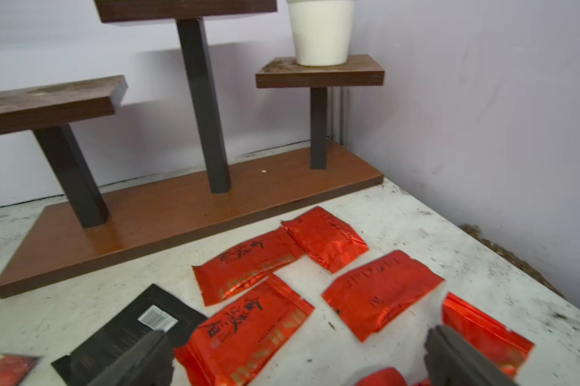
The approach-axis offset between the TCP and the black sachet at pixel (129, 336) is 8.6 centimetres.
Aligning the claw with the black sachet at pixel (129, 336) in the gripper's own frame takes 14.2 centimetres to the left and 11.7 centimetres down.
